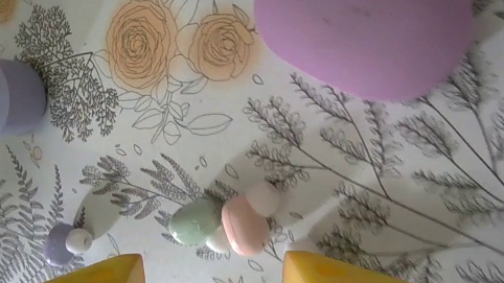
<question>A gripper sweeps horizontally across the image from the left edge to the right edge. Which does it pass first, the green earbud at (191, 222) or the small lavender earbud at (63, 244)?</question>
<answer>the small lavender earbud</answer>
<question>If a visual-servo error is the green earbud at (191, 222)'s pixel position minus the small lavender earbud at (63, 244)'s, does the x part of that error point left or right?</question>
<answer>right</answer>
